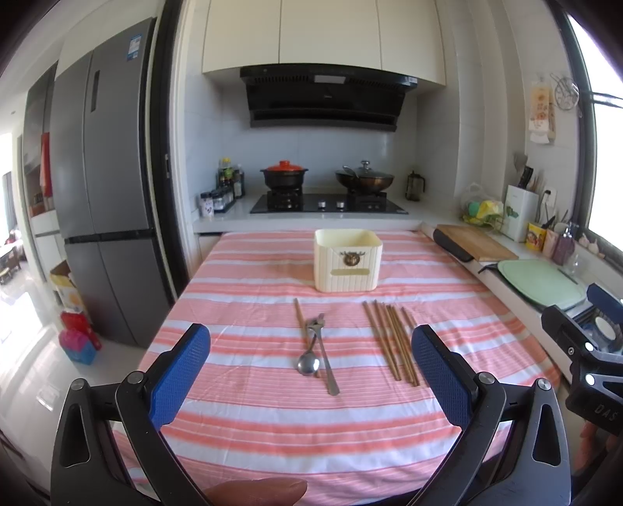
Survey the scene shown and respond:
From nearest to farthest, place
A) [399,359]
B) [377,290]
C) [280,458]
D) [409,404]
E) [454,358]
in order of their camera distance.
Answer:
[454,358], [280,458], [409,404], [399,359], [377,290]

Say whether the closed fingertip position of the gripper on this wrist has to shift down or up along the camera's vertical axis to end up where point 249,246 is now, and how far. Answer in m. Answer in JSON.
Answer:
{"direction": "up", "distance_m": 0.076}

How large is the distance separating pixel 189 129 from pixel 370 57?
92.8 cm

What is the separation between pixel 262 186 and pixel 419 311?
1.260 m

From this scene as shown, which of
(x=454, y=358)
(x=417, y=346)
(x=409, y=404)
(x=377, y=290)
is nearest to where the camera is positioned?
(x=454, y=358)

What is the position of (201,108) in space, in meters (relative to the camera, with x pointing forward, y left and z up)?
(0.932, 0.534, 0.733)

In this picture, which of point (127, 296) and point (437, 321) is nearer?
point (437, 321)

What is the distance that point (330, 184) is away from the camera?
4.951 feet

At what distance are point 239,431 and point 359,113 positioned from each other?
1502 millimetres

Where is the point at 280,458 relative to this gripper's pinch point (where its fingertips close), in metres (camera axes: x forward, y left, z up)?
(0.103, 0.038, -0.230)

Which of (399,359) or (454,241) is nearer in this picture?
(399,359)

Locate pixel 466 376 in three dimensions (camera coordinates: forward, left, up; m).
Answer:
(0.066, -0.057, -0.044)

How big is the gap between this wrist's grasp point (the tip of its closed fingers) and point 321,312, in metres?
0.415

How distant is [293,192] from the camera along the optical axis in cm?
122.0

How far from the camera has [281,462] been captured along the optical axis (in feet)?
0.747

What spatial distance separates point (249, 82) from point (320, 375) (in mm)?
1299

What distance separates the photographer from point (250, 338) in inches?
17.89

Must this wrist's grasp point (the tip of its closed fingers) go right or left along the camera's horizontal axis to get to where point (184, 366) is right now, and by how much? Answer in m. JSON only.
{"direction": "left", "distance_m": 0.051}

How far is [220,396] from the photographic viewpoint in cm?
32.1

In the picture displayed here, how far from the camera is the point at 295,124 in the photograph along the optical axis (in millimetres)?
1276

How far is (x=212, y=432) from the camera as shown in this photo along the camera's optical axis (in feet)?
0.848

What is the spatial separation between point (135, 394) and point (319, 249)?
0.520m

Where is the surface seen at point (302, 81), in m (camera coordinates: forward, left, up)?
(1.034, 0.039, 0.936)

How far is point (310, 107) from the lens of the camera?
3.843 feet

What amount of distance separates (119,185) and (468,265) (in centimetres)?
144.8

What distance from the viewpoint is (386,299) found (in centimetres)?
57.7

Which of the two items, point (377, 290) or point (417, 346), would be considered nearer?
point (417, 346)
